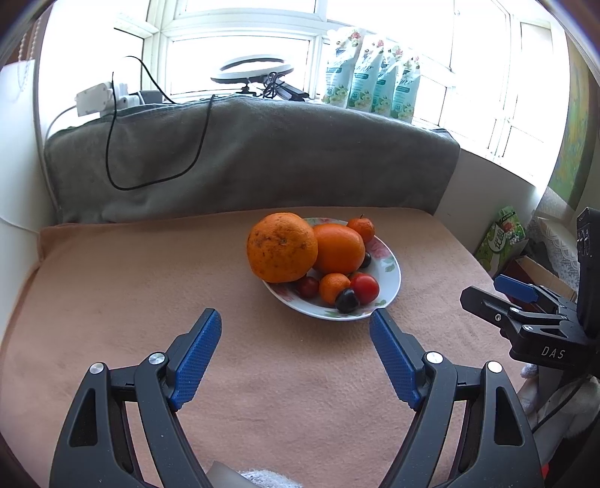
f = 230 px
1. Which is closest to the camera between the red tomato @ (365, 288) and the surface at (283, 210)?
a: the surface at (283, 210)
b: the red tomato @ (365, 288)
b
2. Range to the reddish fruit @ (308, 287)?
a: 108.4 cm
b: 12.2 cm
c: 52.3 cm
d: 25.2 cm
d
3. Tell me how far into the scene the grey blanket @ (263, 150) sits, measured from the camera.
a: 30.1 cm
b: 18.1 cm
a
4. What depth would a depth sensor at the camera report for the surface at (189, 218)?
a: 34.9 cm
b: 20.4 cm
a
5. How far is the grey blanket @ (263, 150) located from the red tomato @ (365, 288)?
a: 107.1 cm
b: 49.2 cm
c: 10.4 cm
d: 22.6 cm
d
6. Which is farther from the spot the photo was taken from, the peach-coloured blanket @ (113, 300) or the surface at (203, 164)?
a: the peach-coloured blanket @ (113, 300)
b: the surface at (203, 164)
b
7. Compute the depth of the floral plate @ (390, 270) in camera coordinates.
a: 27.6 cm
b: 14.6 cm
a
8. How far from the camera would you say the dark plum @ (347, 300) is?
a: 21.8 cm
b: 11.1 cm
a
